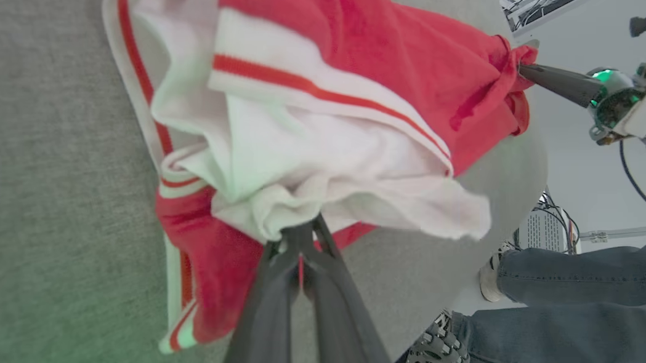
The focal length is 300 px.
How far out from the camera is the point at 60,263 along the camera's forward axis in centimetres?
8.9

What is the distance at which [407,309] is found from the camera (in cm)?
20.3

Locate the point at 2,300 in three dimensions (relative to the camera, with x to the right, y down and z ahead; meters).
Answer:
(-0.092, 0.035, 0.080)

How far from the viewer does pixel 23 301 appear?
0.271ft

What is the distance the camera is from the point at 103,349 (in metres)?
0.096

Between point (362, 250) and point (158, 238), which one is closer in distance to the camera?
point (158, 238)

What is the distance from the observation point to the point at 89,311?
0.306 ft

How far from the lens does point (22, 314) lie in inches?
3.25

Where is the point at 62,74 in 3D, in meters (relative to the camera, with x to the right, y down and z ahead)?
(-0.086, -0.036, 0.092)

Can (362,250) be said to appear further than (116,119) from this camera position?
Yes

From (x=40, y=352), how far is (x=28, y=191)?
4.9cm

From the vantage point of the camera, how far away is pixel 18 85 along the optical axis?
0.277ft

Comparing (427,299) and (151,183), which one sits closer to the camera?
(151,183)

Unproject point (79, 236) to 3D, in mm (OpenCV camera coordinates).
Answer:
(-77, 18, 92)

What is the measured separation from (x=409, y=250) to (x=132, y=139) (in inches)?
6.93

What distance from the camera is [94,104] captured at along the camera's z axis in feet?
0.316

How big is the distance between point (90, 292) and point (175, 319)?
0.098 feet

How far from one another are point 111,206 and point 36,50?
0.185 ft

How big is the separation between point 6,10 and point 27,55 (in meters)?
0.016

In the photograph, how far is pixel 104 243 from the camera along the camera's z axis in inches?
3.78

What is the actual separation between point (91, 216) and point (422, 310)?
20.0 cm
